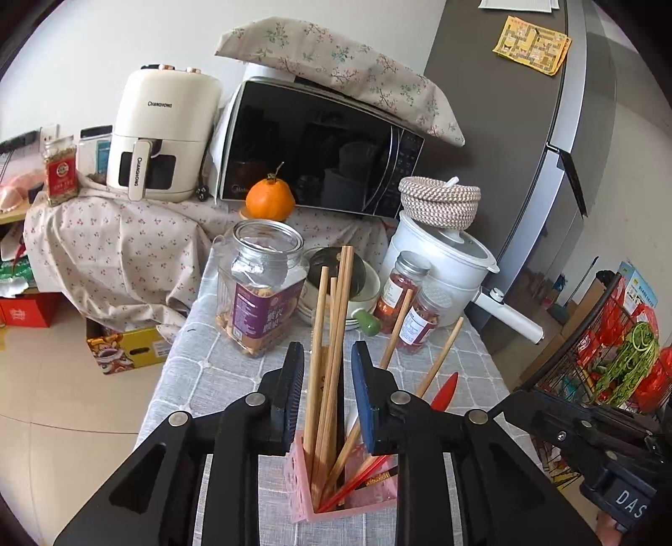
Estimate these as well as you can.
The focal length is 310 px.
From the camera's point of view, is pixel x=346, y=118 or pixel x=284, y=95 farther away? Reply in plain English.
Probably pixel x=346, y=118.

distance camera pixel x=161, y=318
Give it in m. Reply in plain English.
Somewhere near 0.523 m.

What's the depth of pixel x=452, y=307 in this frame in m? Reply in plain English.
The depth is 0.486 m.

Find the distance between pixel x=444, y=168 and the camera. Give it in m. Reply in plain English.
Roughly 0.702 m.

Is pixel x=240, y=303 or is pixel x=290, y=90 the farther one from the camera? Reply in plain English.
Pixel x=290, y=90 is further away.

